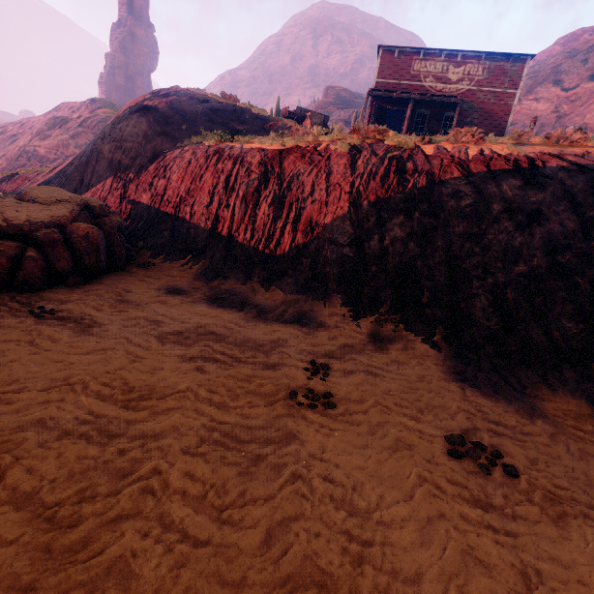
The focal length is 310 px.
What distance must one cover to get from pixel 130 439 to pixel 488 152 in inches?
468

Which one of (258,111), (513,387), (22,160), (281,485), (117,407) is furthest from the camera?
(22,160)

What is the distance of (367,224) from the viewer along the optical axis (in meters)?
9.17

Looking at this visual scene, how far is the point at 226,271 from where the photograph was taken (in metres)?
9.64

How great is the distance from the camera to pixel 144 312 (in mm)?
6583

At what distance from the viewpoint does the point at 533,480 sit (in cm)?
367

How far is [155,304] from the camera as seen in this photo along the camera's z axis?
713 cm

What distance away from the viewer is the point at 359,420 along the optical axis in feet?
14.0

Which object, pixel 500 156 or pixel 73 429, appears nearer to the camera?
pixel 73 429

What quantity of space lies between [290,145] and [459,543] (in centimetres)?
1222

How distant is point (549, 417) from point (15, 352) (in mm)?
8395

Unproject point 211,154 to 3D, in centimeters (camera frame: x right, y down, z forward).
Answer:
(-340, -567, 1231)

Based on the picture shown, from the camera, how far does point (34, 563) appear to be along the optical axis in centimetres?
220

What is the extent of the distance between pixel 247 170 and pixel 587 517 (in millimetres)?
11294

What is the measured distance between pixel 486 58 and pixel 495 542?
2879 centimetres

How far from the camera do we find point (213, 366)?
5.02 metres

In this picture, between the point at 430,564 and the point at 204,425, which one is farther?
the point at 204,425

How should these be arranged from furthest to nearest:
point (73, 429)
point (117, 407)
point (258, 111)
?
point (258, 111), point (117, 407), point (73, 429)

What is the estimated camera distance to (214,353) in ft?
17.7

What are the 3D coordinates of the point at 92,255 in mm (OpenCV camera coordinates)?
(-5049, -1018, 7672)

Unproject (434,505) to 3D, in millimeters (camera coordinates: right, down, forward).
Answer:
(1380, 2085, 3090)

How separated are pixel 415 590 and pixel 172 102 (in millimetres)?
21319

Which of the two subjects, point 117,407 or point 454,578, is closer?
point 454,578
